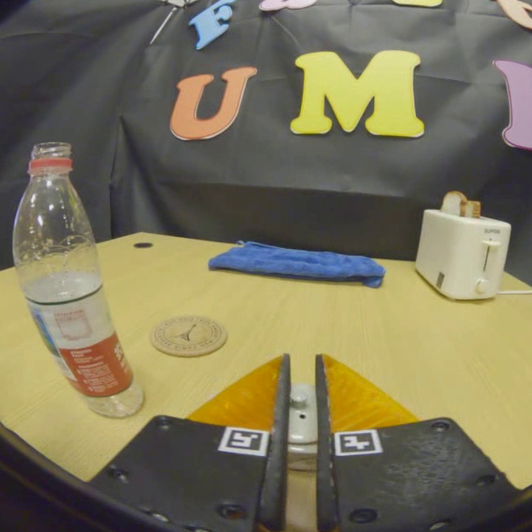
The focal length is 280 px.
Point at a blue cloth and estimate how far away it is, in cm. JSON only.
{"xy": [256, 257], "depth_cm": 58.0}
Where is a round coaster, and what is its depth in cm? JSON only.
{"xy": [187, 336], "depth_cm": 28.7}
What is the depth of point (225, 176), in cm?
83.2
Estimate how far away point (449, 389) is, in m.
0.218
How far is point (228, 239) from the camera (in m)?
0.884
